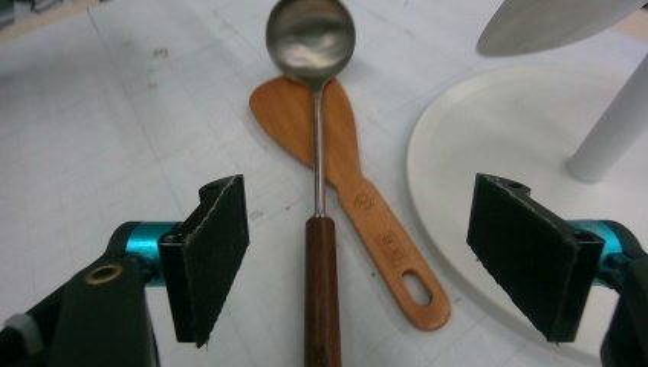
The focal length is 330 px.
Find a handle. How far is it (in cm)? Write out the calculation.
Pixel: (323, 312)
Endpoints: (306, 291), (336, 291)
Size in the image = 336 - 306 = 30 px
Physical size: about 1.5 cm
Distance = focal length * physical size / size in the image = 330 * 1.5 / 30 = 16.5 cm
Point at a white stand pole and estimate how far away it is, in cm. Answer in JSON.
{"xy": [622, 124], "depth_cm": 15.9}
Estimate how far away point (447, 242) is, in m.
0.180
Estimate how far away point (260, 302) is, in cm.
18.2
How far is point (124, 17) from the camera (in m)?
0.404
